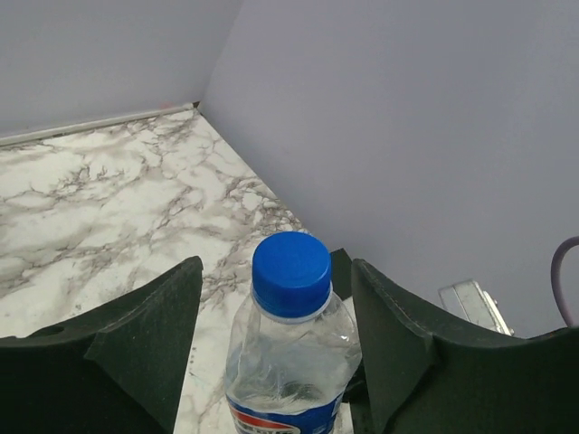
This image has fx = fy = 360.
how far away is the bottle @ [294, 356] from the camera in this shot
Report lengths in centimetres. 15.9 centimetres
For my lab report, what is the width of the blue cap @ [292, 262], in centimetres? 2.9 centimetres
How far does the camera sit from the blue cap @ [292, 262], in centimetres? 13.2 centimetres
